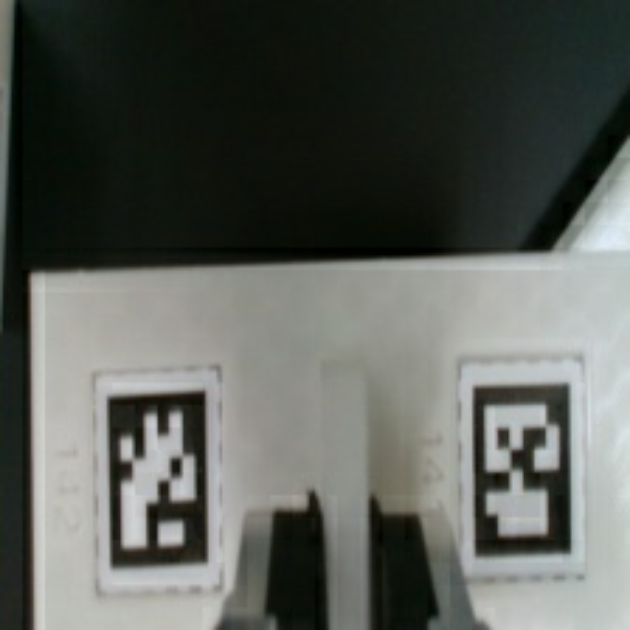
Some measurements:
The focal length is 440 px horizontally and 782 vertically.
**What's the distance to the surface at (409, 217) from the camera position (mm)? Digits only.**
138

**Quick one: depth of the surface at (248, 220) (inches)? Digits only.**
5.4

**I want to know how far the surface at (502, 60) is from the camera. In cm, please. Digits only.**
13.7

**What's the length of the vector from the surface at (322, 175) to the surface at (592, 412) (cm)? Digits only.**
8.1

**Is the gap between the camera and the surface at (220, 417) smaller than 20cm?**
Yes

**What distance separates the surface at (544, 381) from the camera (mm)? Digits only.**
86

